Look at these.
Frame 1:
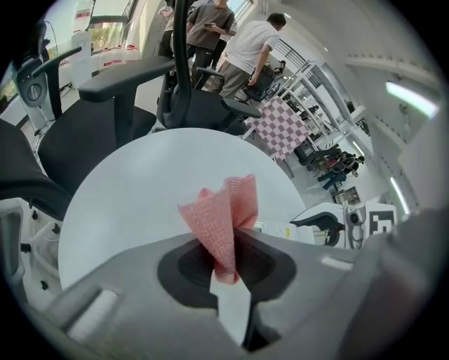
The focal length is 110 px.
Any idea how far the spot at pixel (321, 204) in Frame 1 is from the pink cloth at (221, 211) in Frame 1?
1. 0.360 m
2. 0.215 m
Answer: 2
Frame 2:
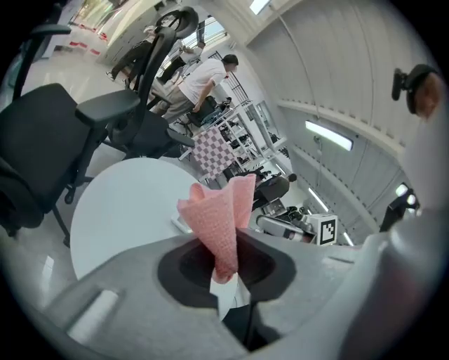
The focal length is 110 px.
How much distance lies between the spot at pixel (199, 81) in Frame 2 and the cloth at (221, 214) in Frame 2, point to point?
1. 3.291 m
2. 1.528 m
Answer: 2
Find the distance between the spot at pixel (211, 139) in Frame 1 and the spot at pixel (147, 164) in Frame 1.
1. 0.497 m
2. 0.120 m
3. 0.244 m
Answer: 2
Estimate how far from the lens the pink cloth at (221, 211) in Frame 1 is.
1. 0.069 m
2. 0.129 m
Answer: 1
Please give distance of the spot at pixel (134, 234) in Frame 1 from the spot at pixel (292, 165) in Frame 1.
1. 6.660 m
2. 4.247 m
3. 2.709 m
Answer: 3
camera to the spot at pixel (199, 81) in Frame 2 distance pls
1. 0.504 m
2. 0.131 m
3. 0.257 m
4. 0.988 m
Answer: 4
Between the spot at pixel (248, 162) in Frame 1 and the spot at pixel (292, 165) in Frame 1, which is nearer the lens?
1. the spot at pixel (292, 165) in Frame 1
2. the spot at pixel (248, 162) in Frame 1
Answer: 2
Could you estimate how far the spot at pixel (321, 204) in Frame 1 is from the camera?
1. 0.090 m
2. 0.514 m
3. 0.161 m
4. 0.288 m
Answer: 3
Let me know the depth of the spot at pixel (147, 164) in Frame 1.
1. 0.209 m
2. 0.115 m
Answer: 2
